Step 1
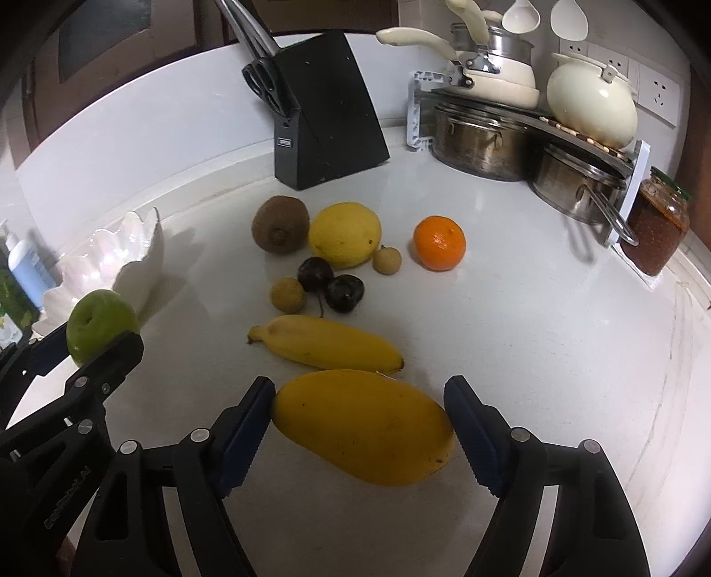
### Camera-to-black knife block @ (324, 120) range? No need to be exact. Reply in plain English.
From where the picture was taken, the black knife block @ (324, 120) is about 296 millimeters away.

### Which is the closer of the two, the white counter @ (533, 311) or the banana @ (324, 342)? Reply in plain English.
Between the banana @ (324, 342) and the white counter @ (533, 311), the nearer to the camera turns out to be the banana.

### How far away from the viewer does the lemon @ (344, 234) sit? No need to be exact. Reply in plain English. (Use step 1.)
The depth at the lemon @ (344, 234) is 201 millimeters.

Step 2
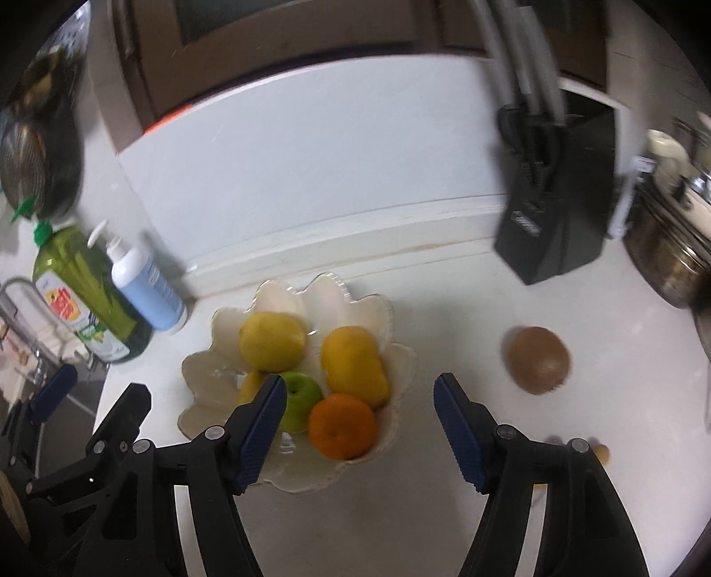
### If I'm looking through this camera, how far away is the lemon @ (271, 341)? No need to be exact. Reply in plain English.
The lemon @ (271, 341) appears at a camera distance of 223 millimeters.

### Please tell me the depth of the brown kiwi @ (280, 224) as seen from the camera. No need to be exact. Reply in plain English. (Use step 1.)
The z-distance from the camera to the brown kiwi @ (280, 224) is 224 millimeters.

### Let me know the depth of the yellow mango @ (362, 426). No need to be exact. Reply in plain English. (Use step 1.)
The camera sees the yellow mango @ (362, 426) at a depth of 86 millimeters.

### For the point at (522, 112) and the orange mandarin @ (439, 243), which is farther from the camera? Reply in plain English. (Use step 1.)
Of the two, the point at (522, 112) and the orange mandarin @ (439, 243), the farther is the point at (522, 112).

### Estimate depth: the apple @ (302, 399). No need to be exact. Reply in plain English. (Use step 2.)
The estimated depth of the apple @ (302, 399) from the camera is 191 millimeters.

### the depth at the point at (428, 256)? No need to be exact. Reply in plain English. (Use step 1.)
From where the picture was taken, the point at (428, 256) is about 215 millimeters away.

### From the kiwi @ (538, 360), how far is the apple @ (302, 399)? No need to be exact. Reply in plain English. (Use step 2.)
The kiwi @ (538, 360) and the apple @ (302, 399) are 189 millimeters apart.

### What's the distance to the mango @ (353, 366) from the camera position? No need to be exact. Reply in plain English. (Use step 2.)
The estimated depth of the mango @ (353, 366) from the camera is 202 millimeters.

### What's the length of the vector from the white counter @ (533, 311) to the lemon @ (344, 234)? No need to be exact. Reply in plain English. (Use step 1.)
The distance of the white counter @ (533, 311) from the lemon @ (344, 234) is about 167 millimeters.

